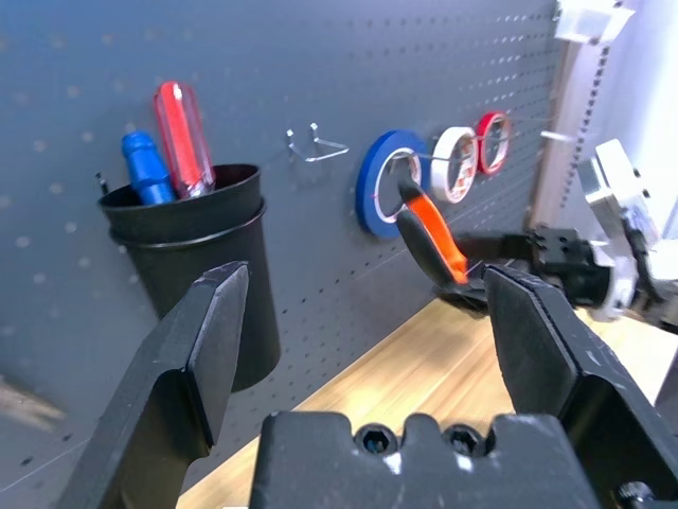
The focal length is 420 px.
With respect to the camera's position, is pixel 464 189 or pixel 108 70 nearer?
pixel 108 70

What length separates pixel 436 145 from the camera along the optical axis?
1.569 feet

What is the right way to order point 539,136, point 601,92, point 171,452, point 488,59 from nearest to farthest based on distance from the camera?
1. point 171,452
2. point 488,59
3. point 539,136
4. point 601,92

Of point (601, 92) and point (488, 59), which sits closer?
point (488, 59)

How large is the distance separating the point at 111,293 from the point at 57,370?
0.059 m

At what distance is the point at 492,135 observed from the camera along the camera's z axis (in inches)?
23.66

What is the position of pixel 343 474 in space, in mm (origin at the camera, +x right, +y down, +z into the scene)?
(1, 28, 53)

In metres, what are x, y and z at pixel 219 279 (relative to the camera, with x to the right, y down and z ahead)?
(-0.031, 0.006, 0.110)

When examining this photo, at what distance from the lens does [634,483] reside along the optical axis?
0.217ft

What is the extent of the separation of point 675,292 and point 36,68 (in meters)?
0.407

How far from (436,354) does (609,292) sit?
10.81 inches

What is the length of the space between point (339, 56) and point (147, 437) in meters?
0.350

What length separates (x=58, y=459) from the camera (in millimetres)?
290

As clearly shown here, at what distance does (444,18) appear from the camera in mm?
440

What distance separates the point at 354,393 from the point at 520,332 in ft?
1.357

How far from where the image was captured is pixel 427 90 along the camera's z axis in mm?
459

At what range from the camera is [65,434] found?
28.8 cm

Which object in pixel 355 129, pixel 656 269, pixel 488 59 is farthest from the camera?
pixel 488 59

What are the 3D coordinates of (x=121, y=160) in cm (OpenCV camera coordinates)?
(-13.5, -6.0, 26.1)

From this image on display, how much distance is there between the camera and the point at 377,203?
1.428 feet

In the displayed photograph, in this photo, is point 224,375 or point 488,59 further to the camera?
point 488,59

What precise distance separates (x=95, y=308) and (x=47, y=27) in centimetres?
16.5

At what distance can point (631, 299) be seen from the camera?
0.964 ft
